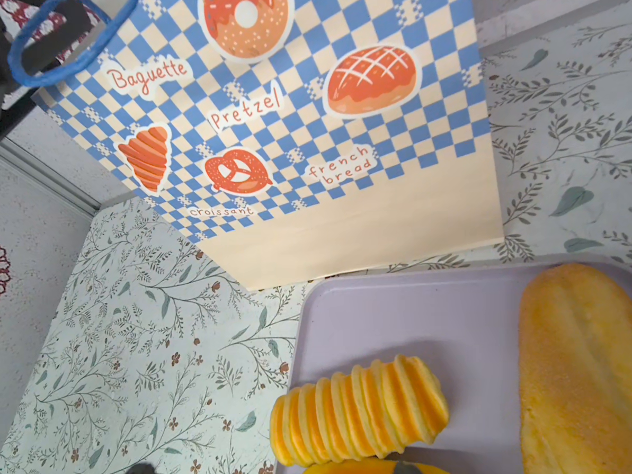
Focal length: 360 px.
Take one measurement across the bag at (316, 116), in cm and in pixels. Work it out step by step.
Actual span ≈ 28.1 cm
Endpoints: (86, 148), (484, 93)
Apparent span = √((484 - 86)² + (148 - 93)²) = 402 px
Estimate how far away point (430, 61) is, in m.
0.197
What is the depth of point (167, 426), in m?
0.434
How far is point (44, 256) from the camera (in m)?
0.788
